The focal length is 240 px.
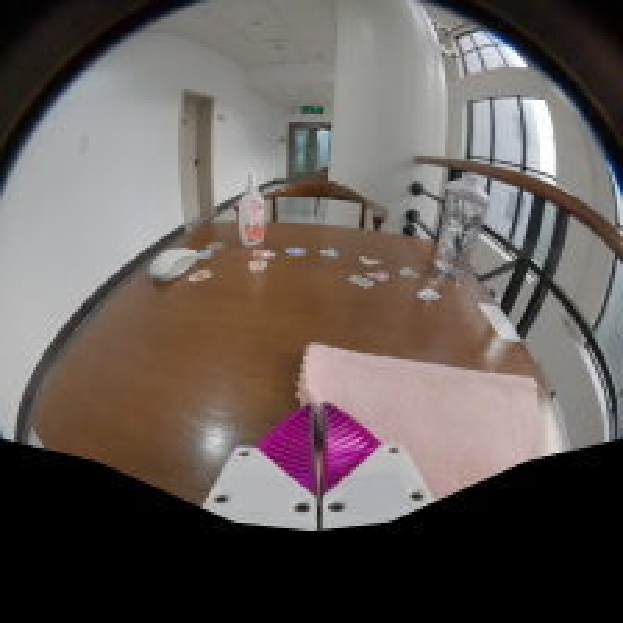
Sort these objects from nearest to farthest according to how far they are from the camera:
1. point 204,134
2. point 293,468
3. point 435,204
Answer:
1. point 293,468
2. point 435,204
3. point 204,134

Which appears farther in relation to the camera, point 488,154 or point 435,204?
point 488,154

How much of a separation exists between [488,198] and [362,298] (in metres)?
0.31

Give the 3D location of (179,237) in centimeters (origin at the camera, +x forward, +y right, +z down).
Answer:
(271.0, -171.2, -94.3)

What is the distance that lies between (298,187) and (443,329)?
1076 mm

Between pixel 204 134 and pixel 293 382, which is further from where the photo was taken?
pixel 204 134

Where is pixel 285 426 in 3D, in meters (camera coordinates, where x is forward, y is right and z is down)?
(0.118, -0.014, 0.062)

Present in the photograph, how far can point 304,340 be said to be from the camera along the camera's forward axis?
0.27 meters

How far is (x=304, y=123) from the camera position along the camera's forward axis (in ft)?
18.19

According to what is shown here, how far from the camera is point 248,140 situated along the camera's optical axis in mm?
4100

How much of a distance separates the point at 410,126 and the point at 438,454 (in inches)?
65.87

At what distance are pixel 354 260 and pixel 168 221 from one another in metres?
2.84

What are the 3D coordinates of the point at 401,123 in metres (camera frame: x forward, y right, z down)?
(1.097, 0.564, -1.173)

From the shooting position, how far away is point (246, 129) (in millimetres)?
3826

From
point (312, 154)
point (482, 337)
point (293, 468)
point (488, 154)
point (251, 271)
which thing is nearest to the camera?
point (293, 468)

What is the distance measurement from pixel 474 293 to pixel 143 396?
1.752 ft

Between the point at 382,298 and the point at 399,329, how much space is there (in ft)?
0.22

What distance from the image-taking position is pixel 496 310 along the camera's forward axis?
0.35 m

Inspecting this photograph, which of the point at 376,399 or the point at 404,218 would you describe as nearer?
the point at 376,399

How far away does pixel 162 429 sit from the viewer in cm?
16.5

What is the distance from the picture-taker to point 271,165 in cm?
569.0

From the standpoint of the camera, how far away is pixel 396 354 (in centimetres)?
26.0

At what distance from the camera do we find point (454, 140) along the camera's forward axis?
394.7cm
